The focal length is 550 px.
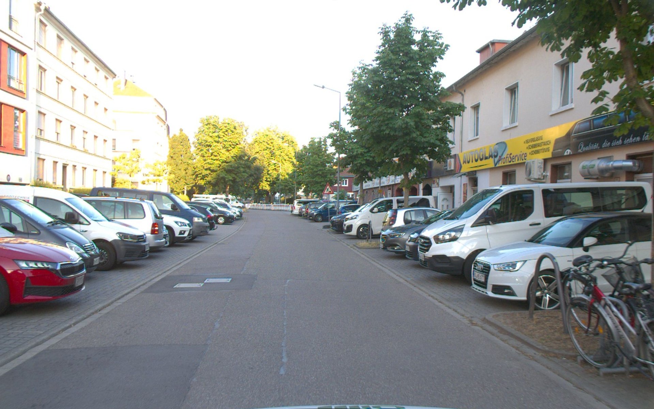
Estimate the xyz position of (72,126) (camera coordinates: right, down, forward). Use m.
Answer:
(-21.11, -5.73, 44.60)

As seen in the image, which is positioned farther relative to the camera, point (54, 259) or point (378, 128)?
point (378, 128)

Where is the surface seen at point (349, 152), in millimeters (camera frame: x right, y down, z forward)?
(1066, -2809, 33321)

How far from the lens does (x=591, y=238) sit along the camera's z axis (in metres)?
9.98

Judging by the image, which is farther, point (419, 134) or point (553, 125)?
point (419, 134)

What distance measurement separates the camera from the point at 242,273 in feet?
42.3

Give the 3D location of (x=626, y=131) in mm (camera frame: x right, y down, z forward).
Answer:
(3979, -895, 7448)

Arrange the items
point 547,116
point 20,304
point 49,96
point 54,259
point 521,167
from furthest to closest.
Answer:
point 49,96 > point 521,167 > point 547,116 > point 54,259 > point 20,304

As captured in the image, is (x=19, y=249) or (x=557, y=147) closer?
(x=19, y=249)

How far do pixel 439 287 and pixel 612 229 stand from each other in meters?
3.56

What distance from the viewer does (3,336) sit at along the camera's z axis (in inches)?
261

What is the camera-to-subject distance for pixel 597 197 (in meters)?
11.1

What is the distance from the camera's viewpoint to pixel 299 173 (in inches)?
2798

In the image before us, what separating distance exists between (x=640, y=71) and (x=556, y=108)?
1221 centimetres

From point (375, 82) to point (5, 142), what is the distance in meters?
24.8

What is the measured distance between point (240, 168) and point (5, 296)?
46.1 meters

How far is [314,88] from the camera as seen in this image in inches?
1353

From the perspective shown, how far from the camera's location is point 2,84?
3260cm

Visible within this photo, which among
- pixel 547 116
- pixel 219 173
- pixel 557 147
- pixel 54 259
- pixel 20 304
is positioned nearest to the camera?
pixel 20 304

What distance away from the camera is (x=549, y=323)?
23.8 ft

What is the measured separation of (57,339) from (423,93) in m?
16.6

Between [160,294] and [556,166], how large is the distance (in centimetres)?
1514

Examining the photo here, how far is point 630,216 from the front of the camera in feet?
29.0
